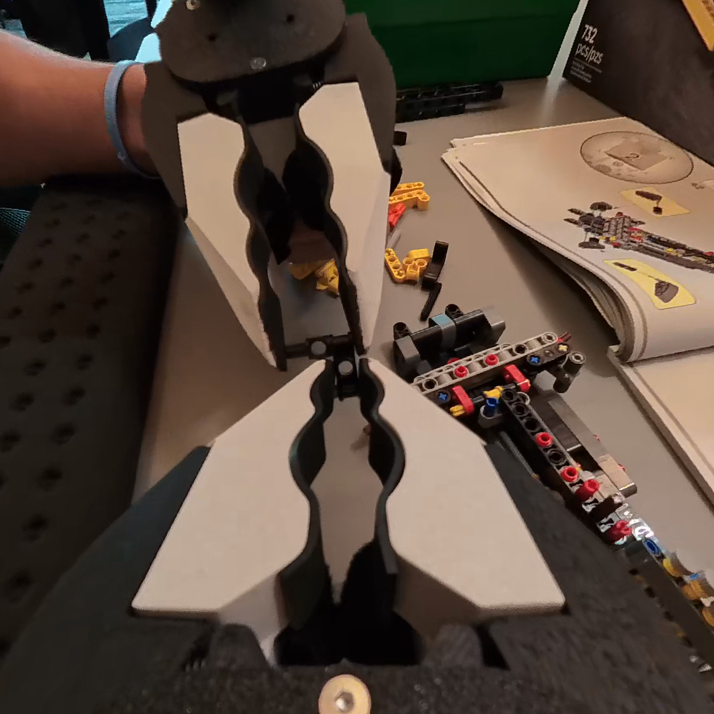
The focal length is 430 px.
Q: nearer the camera? the spot at column 354, row 183 or the spot at column 578, row 561
A: the spot at column 578, row 561
Q: Does the camera see the spot at column 97, row 405 from a shorter distance than the spot at column 327, row 550?
A: no
Q: Report the depth value at the spot at column 259, row 52. A rough figure will do. Say it as you would aloud.
A: seven inches
